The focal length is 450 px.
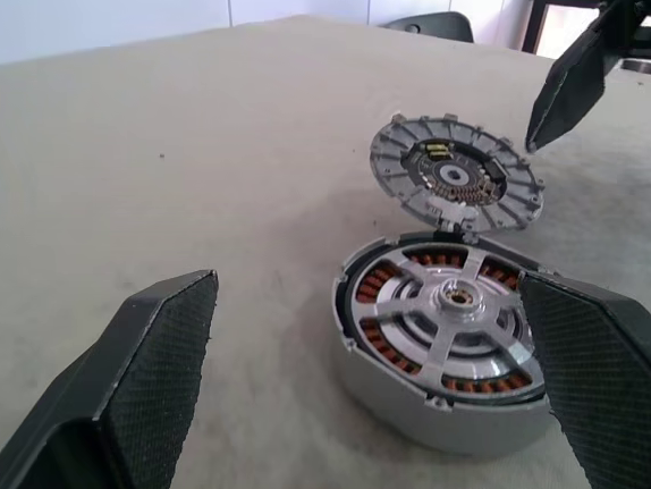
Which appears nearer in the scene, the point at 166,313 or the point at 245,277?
the point at 166,313

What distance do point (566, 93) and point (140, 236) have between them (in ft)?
0.68

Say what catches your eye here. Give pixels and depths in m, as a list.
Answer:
- lid (455, 176): 0.193 m

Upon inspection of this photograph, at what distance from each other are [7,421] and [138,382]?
0.10 metres

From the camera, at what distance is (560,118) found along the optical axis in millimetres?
200

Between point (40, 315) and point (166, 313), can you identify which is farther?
point (40, 315)

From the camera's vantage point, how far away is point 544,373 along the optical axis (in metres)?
0.09

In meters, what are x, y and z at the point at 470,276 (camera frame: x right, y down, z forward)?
(0.050, 0.011, 0.155)

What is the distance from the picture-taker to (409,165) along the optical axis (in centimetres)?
19.5

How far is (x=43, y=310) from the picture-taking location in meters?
0.17

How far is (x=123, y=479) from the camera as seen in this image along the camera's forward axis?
0.06 meters

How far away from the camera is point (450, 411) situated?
4.41 inches

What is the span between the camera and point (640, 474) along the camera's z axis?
0.06 m

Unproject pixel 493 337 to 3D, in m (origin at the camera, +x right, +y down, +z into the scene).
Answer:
(0.050, 0.028, 0.132)

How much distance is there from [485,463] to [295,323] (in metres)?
0.08

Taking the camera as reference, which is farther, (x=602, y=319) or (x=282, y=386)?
(x=282, y=386)

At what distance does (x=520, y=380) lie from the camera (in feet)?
0.40
